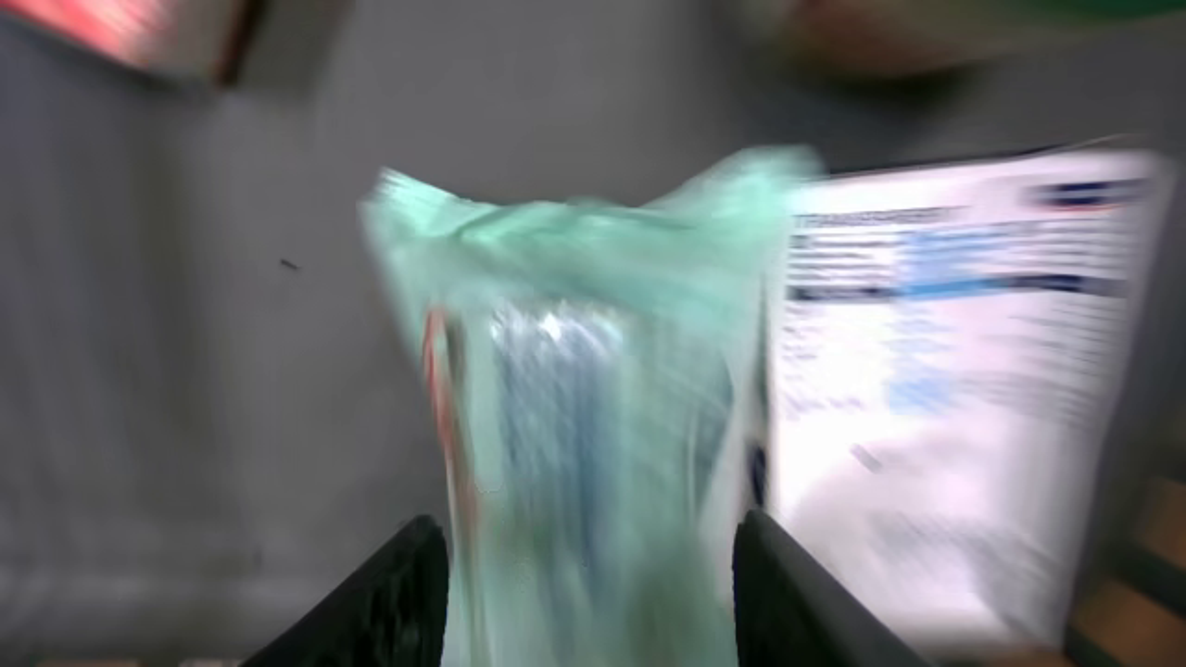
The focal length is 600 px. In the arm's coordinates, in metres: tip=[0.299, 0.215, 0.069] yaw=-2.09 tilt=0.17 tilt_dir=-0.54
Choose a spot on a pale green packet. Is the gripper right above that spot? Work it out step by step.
Pale green packet: at (577, 352)
Where the gripper would land: (591, 434)
Offset right in the picture ≈ -0.004 m
Offset up in the picture ≈ 0.019 m
Picture right, in the arm's axes = (cos(yaw), sin(yaw)) = (cos(-2.09), sin(-2.09)) = (-0.496, -0.868)
Picture up, in the arm's axes = (-sin(yaw), cos(yaw)) = (0.868, -0.496)
Move = offset right · picture right + offset up · picture up = -0.004 · (-0.496, -0.868) + 0.019 · (0.868, -0.496) = (0.018, -0.006) m
Target = tip + move = (0.299, 0.215) + (0.018, -0.006) = (0.317, 0.209) m
Length of the move = √(0.018² + (-0.006)²) = 0.019 m
Lined up (within 0.02 m)? 0.019 < 0.02, so yes
